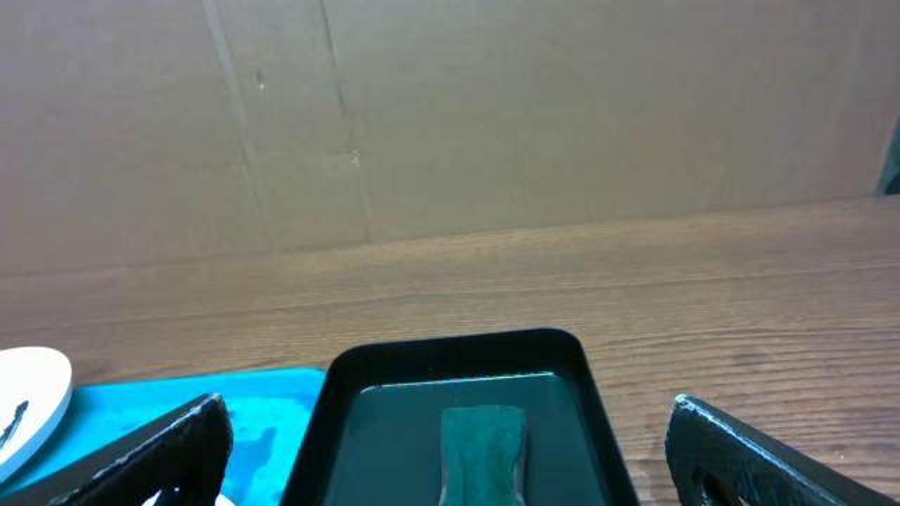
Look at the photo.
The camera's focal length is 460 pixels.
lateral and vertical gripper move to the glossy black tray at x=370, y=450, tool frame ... Left 5 cm, then down 18 cm.
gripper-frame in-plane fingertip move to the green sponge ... Right 2 cm, then down 15 cm.
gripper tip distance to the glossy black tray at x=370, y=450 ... 24 cm.
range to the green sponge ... 28 cm.
